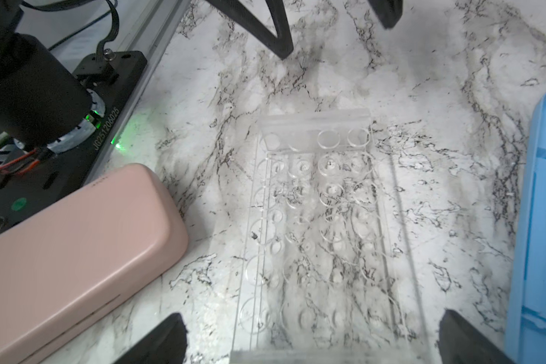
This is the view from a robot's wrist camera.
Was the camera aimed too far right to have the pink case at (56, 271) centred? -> Yes
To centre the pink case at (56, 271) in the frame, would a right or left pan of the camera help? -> Left
